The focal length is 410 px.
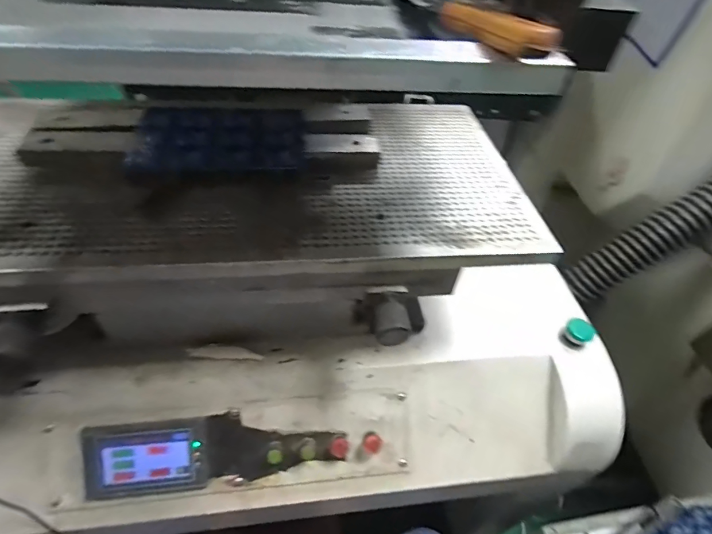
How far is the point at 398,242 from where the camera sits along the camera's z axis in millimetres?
417

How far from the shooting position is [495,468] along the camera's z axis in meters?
0.56

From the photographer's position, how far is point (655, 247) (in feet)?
2.46

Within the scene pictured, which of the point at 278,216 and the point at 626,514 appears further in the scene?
the point at 626,514

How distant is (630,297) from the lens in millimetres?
1071

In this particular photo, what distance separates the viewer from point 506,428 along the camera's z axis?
1.831ft

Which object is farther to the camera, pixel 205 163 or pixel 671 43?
pixel 671 43

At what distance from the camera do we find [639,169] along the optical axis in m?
0.86

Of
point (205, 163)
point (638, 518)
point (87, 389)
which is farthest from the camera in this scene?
point (638, 518)

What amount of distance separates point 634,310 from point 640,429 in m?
0.30

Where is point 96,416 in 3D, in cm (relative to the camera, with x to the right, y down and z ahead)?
(-30.7, 17.7, 48.7)

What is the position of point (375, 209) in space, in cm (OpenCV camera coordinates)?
(2.1, -6.2, 44.7)

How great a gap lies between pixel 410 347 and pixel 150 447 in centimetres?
34.6

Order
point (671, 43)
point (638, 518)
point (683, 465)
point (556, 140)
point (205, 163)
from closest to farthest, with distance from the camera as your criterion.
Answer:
point (205, 163) < point (638, 518) < point (671, 43) < point (683, 465) < point (556, 140)

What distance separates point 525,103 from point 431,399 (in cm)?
94.1

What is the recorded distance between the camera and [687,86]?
2.432 feet

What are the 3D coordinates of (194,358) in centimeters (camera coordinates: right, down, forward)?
(-20.6, 11.6, 52.5)

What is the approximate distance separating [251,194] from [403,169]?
0.616 ft

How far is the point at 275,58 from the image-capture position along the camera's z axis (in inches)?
8.68

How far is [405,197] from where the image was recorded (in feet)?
1.54

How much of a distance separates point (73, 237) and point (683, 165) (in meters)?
1.00

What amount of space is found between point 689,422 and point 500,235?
91.6 cm

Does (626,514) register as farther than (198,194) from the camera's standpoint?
Yes
